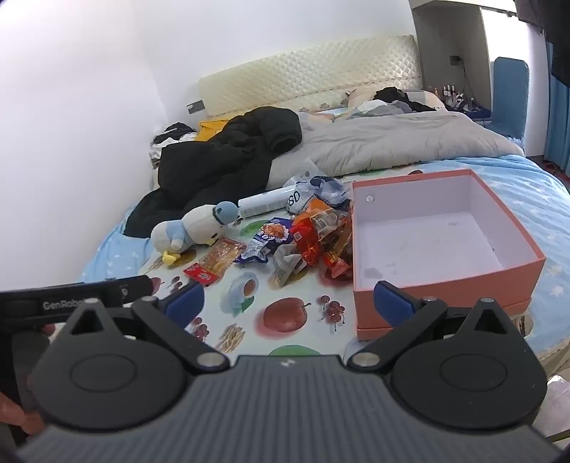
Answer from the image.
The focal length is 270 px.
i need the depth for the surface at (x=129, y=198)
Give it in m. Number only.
1.66
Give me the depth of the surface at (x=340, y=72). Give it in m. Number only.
1.78
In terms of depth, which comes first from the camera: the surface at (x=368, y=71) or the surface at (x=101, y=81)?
surface at (x=101, y=81)
